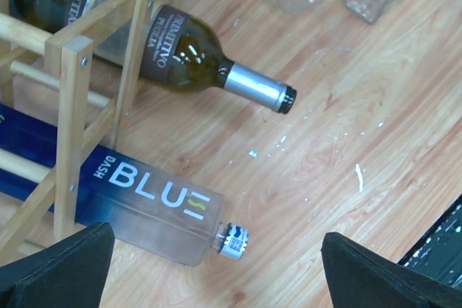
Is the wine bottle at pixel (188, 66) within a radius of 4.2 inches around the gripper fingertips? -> No
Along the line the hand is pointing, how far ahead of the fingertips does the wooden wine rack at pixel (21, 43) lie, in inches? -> 3.9 inches
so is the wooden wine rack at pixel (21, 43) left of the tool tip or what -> Yes
